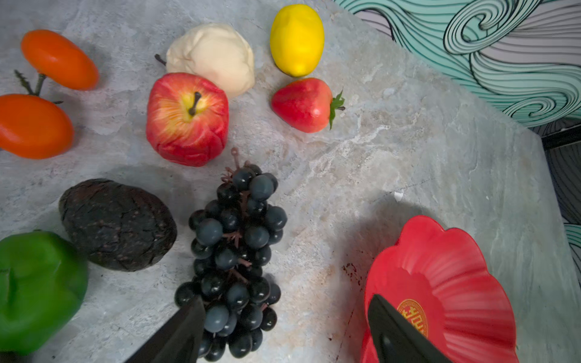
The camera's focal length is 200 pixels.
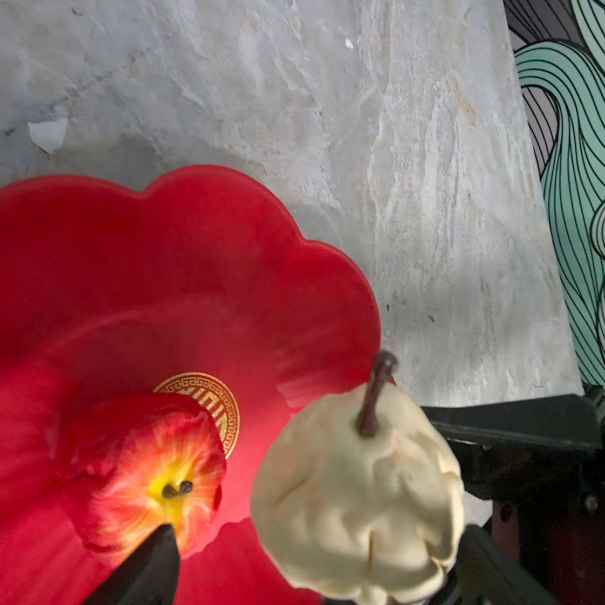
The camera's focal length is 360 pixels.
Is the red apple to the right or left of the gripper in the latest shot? Left.
